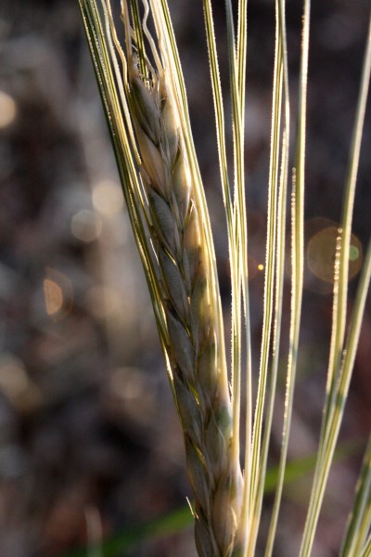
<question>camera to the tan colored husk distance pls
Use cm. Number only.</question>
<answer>16</answer>
